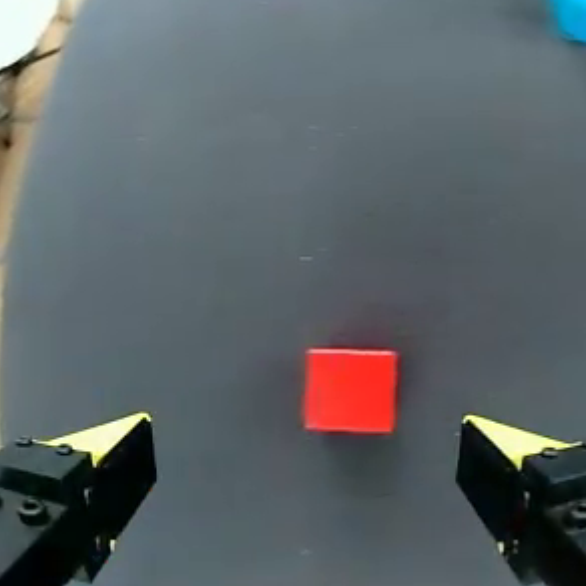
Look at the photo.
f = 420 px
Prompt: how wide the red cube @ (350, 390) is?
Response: 3.4cm

